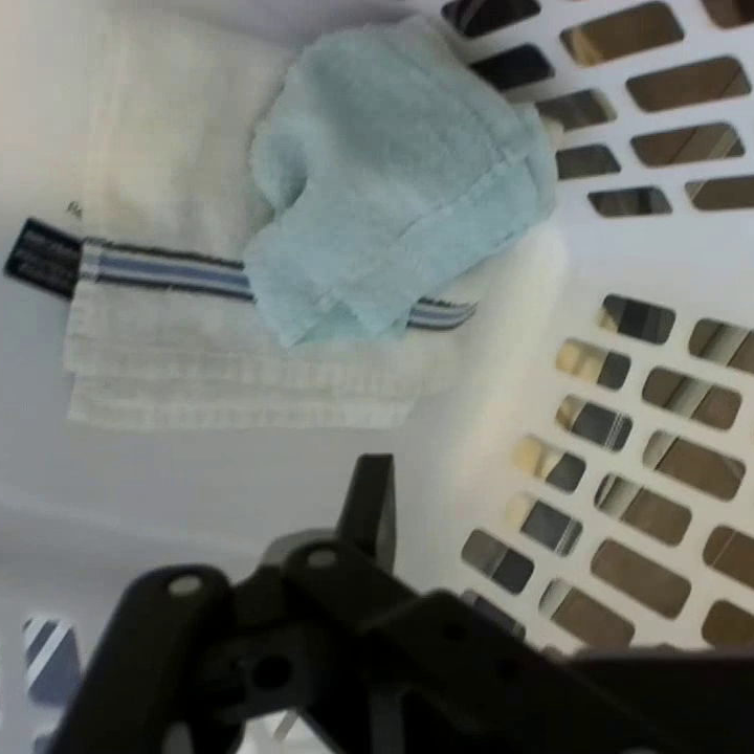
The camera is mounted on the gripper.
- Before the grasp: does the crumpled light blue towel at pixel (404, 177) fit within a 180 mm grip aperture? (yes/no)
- Yes
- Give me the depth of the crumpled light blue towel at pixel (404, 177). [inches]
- 13.0 in
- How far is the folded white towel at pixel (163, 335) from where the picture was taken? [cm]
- 34.5 cm
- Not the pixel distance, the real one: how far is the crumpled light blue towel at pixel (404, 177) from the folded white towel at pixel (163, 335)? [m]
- 0.129 m
